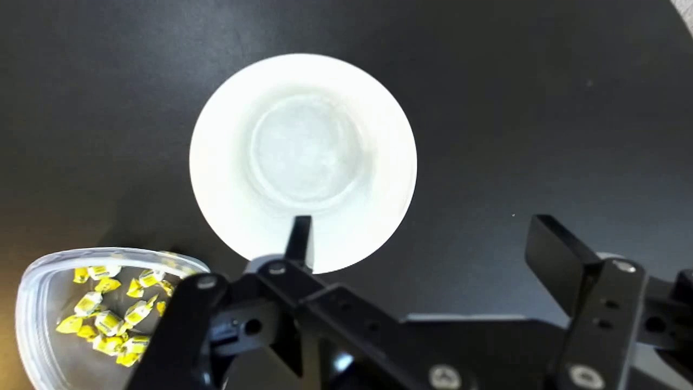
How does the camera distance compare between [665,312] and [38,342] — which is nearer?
[665,312]

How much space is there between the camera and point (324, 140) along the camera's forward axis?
1.166 feet

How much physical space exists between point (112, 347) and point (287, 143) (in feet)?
0.91

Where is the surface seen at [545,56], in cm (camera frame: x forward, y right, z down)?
(35.3, 17.3, -12.4)

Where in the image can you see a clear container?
[103, 254]

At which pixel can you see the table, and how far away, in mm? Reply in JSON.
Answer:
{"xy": [541, 136], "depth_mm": 374}

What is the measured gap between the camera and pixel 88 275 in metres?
0.38

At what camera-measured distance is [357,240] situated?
331 millimetres

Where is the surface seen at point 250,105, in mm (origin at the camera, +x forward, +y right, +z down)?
(308, -77, -71)

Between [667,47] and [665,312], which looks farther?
[667,47]

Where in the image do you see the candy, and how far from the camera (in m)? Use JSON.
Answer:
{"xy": [109, 323], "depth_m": 0.392}

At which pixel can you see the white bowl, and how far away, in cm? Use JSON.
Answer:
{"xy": [306, 149], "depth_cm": 35.7}

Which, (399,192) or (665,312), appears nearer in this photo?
(665,312)

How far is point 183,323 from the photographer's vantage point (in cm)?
9.2

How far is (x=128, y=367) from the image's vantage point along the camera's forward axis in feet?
1.37

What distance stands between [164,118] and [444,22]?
0.846ft

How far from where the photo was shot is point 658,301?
11.2 centimetres

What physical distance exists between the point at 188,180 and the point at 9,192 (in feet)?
0.53

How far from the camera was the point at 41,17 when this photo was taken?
12.70 inches

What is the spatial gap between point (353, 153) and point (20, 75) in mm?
288

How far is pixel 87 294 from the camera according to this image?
38.3 cm
